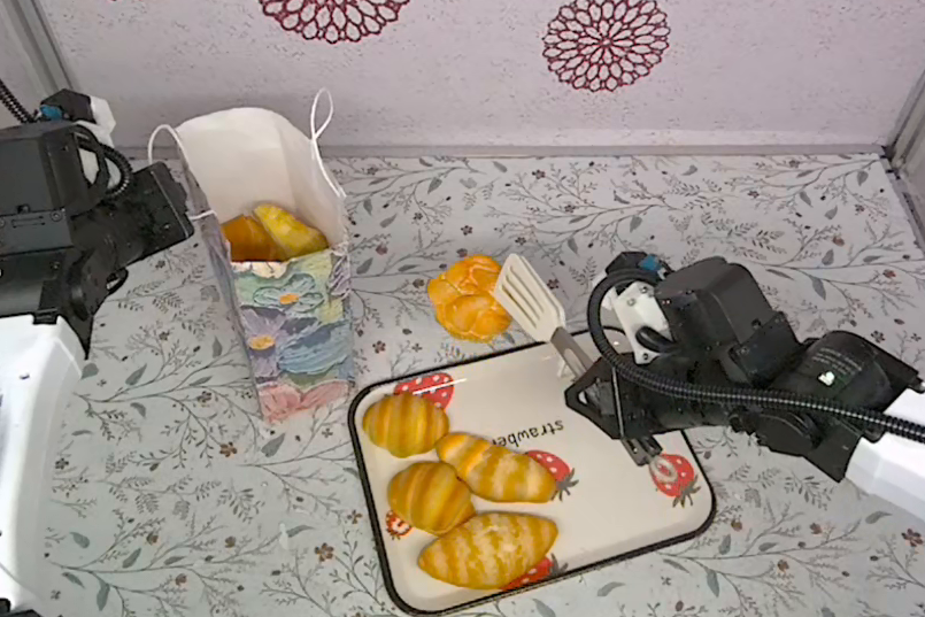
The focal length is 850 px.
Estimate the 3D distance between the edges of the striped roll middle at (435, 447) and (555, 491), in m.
0.136
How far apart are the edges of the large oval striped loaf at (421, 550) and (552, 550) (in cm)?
13.0
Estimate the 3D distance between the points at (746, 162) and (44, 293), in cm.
99.2
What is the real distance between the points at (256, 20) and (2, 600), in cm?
83.6
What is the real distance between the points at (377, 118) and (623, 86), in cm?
35.6
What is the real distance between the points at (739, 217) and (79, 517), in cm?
88.7
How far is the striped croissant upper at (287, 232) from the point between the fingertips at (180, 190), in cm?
17.7
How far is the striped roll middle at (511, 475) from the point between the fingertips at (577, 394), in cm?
17.6
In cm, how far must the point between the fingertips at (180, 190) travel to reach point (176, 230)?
10.9
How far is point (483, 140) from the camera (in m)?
1.274
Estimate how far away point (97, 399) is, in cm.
99.4
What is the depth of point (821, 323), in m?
1.057
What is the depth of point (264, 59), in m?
1.157
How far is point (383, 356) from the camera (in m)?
1.034
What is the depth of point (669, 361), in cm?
65.9
